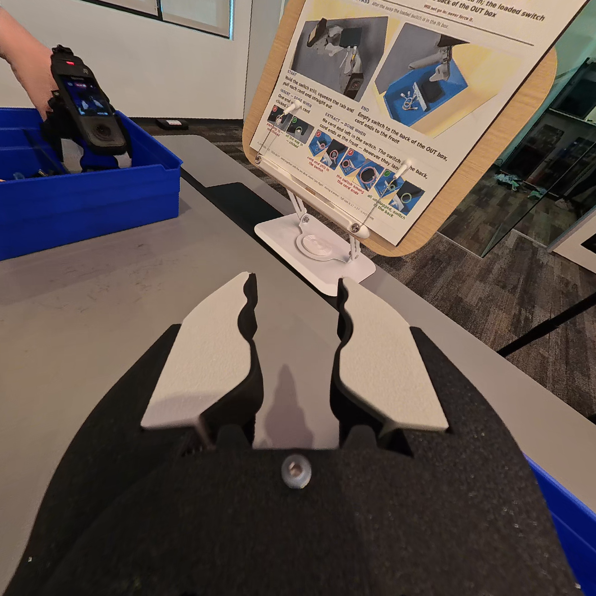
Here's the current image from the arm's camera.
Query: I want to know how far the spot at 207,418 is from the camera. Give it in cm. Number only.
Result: 6.2
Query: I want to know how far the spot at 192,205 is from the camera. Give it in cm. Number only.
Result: 50.2
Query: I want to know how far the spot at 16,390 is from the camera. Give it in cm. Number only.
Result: 23.6
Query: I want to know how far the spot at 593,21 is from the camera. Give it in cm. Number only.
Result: 406.4
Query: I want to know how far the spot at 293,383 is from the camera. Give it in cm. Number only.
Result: 31.1
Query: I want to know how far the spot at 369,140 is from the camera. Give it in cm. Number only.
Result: 30.9
